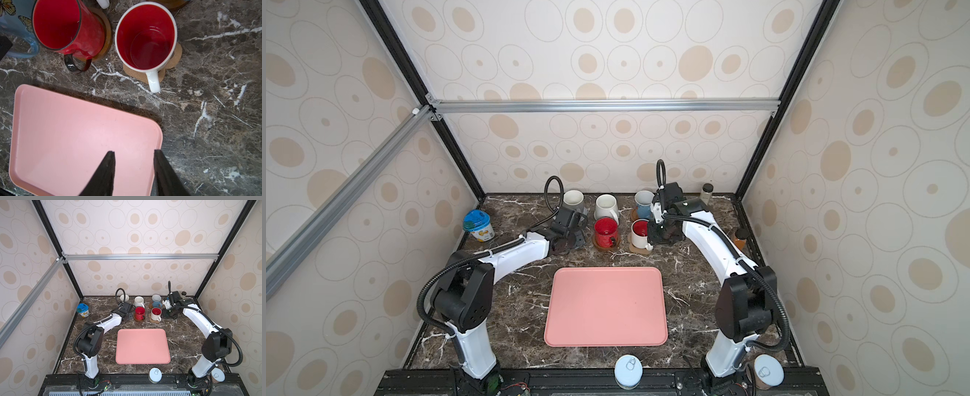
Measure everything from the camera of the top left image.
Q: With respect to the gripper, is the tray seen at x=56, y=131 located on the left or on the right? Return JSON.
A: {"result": "left"}
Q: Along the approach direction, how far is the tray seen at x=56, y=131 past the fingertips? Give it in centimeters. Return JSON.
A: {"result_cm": 16.3}
